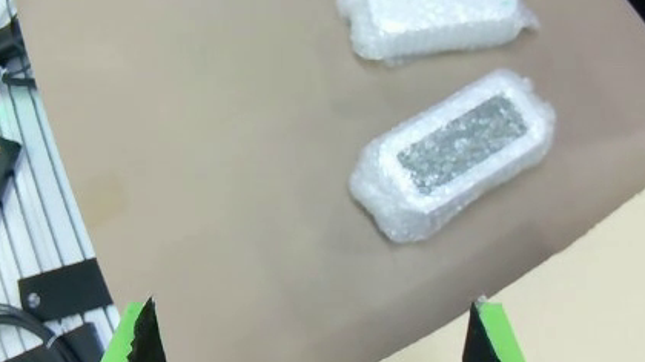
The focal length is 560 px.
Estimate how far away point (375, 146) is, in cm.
43.4
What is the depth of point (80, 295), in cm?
60.4
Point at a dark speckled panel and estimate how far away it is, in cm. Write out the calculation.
Position in the image: (458, 154)
Opposite edges: (450, 122), (476, 165)
Size in pixels = √((476 − 450)² + (165 − 122)²) = 50 px
Physical size ≈ 4.0 cm
Distance = focal length × physical size / size in pixels = 560 × 4.0 / 50 = 44.8 cm
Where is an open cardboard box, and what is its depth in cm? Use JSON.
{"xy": [588, 344], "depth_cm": 30.4}
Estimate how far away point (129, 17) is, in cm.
55.9
